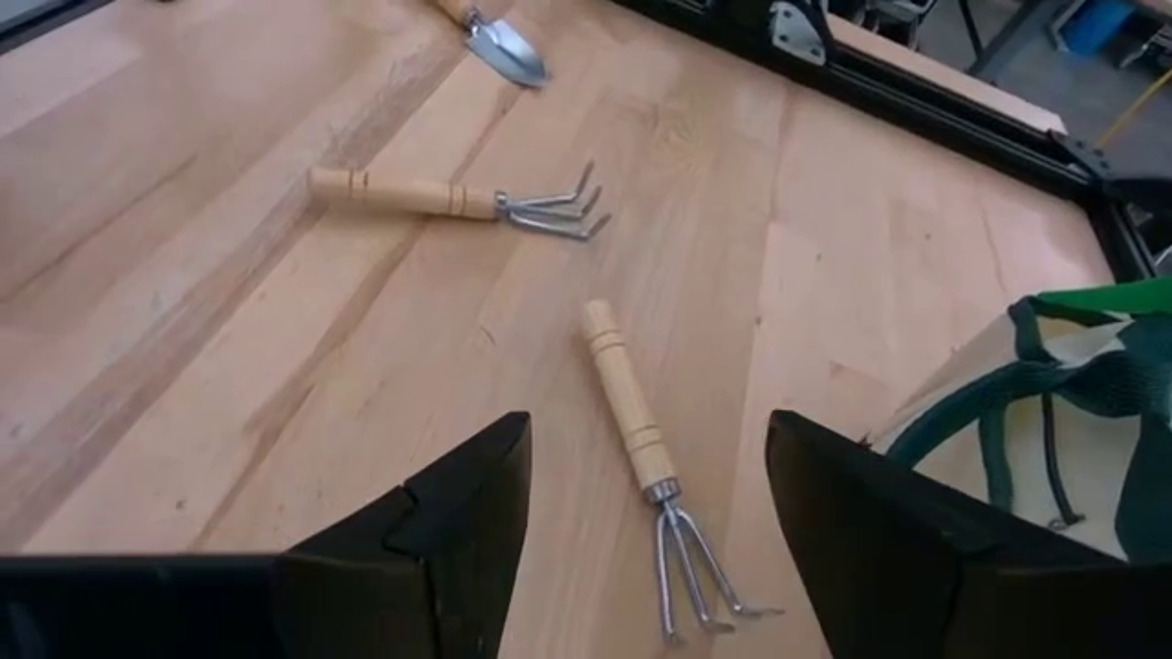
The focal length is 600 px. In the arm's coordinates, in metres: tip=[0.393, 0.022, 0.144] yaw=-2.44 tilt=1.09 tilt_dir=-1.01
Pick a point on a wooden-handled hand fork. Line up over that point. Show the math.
Wooden-handled hand fork: at (645, 445)
Going straight down, the gripper lands at: (515, 632)
Error right in the image ≈ 0.047 m
Error up in the image ≈ 0.073 m
Image right, in the arm's axes = (cos(yaw), sin(yaw)) = (cos(-2.44), sin(-2.44)) = (-0.764, -0.645)
Image up, in the arm's axes = (-sin(yaw), cos(yaw)) = (0.645, -0.764)
Move = error right · image right + error up · image up = 0.047 · (-0.764, -0.645) + 0.073 · (0.645, -0.764) = (0.011, -0.086) m
Target = tip + move = (0.393, 0.022) + (0.011, -0.086) = (0.404, -0.064) m
Length of the move = √(0.011² + (-0.086)²) = 0.087 m
Lined up before moving (within 0.02 m)? 0.087 ≥ 0.02, so no
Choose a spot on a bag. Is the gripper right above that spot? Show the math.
Bag: at (1031, 427)
Going straight down, the gripper lands at: (515, 632)
Error right in the image ≈ 0.148 m
Error up in the image ≈ 0.045 m
Image right, in the arm's axes = (cos(yaw), sin(yaw)) = (cos(-2.44), sin(-2.44)) = (-0.764, -0.645)
Image up, in the arm's axes = (-sin(yaw), cos(yaw)) = (0.645, -0.764)
Move = error right · image right + error up · image up = 0.148 · (-0.764, -0.645) + 0.045 · (0.645, -0.764) = (-0.084, -0.130) m
Target = tip + move = (0.393, 0.022) + (-0.084, -0.130) = (0.309, -0.108) m
Length of the move = √((-0.084)² + (-0.130)²) = 0.155 m
Lined up (within 0.02 m)? 0.155 ≥ 0.02, so no
